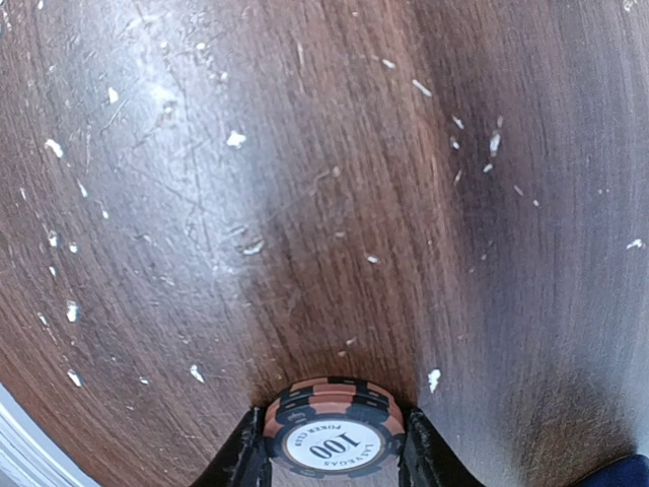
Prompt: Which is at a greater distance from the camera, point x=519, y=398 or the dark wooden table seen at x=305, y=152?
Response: Point x=519, y=398.

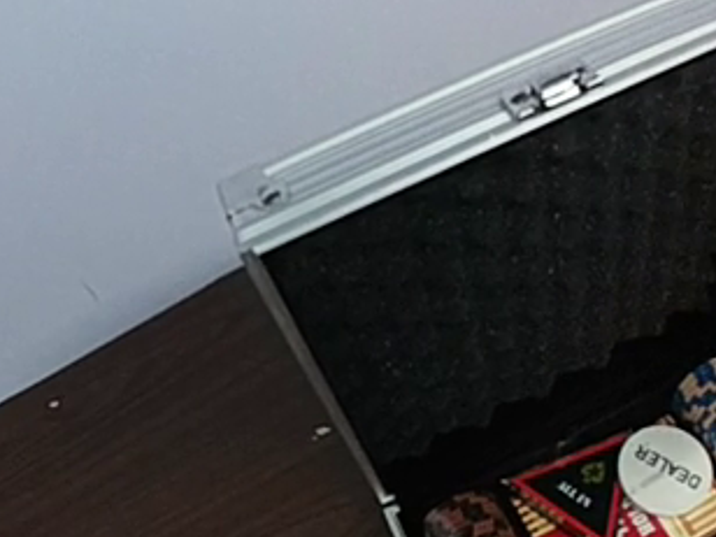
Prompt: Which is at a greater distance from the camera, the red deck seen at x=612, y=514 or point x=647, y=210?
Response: The red deck seen at x=612, y=514.

